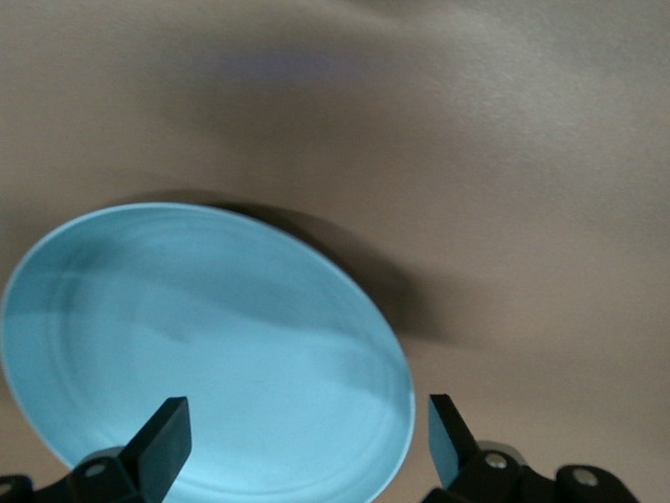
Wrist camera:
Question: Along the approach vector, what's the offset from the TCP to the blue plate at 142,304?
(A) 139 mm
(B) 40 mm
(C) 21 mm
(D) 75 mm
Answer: B

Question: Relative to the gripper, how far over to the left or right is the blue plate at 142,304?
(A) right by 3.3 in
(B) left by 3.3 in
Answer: B

